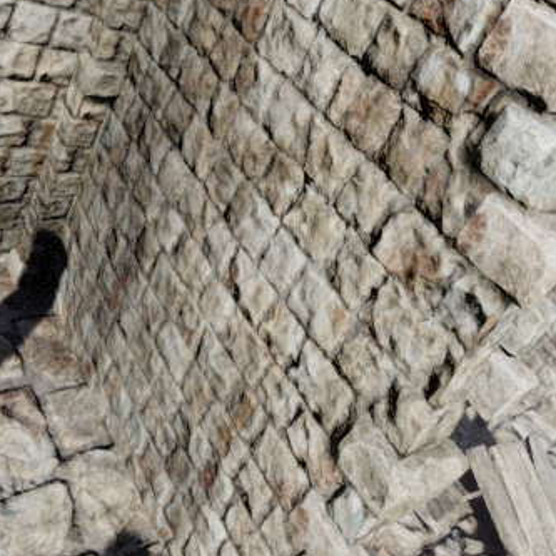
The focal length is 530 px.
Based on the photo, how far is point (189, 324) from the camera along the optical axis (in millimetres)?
4982

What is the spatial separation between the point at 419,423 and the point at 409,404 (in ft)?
0.40

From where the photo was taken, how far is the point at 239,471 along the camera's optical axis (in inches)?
183

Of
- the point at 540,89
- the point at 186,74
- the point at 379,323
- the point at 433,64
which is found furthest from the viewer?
the point at 186,74

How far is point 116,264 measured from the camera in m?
5.86

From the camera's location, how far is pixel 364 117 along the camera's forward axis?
11.6 feet

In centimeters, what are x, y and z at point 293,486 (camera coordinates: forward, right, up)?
(420, 11, -160)

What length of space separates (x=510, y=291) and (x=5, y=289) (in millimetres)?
6332

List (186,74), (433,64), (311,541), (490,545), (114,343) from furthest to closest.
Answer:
(490,545)
(114,343)
(186,74)
(311,541)
(433,64)

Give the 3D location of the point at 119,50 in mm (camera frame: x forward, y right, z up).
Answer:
(5563, -1704, 2435)

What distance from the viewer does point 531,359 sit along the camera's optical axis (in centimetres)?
1227

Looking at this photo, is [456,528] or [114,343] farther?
[456,528]

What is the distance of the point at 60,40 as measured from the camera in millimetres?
5453

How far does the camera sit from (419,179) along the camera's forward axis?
327cm

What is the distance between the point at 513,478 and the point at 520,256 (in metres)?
6.42

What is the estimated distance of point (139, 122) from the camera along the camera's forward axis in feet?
18.1

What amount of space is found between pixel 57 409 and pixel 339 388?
12.6ft

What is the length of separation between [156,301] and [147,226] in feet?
2.54

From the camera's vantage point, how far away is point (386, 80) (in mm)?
3419

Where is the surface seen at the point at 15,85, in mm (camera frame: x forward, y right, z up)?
(5525, -2799, 2051)

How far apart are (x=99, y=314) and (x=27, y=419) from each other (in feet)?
4.46

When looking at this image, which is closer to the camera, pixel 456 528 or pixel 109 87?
pixel 109 87

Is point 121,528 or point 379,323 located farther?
point 121,528
